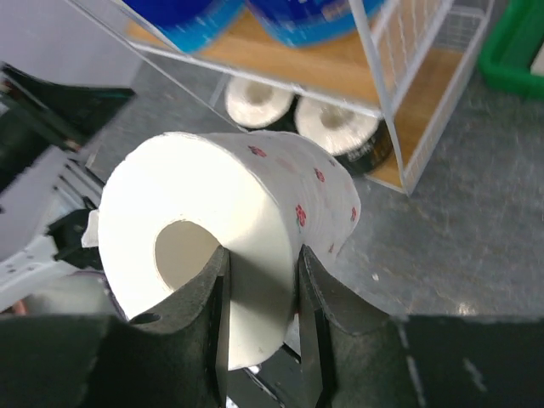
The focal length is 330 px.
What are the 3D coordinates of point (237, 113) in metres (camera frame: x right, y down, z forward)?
(-0.042, -0.118, 0.429)

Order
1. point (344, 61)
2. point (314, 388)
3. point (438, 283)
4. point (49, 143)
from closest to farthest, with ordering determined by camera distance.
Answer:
1. point (314, 388)
2. point (344, 61)
3. point (49, 143)
4. point (438, 283)

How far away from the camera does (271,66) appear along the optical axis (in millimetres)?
255

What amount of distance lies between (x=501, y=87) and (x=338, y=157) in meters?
0.222

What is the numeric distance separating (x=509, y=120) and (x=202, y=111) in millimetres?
472

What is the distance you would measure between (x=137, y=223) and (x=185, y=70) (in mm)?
582

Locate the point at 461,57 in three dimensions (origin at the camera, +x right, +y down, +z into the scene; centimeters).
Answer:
(25.0, -19.2, 42.8)

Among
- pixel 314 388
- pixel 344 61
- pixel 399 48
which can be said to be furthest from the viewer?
pixel 344 61

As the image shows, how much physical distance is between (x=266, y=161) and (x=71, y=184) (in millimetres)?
762

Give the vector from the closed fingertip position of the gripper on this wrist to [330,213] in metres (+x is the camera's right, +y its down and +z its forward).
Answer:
(0.034, -0.016, 0.029)

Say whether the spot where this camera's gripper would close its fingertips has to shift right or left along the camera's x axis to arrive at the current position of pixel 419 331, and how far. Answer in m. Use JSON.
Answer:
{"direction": "right", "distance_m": 0.017}

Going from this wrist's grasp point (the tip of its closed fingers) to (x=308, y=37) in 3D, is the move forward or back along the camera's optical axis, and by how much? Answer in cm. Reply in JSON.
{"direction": "forward", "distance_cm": 7.5}

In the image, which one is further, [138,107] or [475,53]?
[138,107]

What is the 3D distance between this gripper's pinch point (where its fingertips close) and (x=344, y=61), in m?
0.151

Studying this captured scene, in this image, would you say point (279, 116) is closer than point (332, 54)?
No

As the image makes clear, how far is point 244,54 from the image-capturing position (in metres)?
0.268

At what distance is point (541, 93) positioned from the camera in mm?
356

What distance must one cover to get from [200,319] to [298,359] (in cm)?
43.7

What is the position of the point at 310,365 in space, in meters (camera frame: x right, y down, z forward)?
(0.010, 0.040, 0.081)

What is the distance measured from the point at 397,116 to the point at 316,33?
263 mm

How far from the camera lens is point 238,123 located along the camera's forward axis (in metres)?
0.426

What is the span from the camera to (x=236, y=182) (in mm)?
124

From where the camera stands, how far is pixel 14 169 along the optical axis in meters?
0.359

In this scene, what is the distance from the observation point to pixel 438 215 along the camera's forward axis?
0.413 meters

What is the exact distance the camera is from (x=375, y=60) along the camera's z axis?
0.506 feet

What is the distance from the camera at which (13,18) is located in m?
0.572

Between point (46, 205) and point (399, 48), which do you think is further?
point (46, 205)
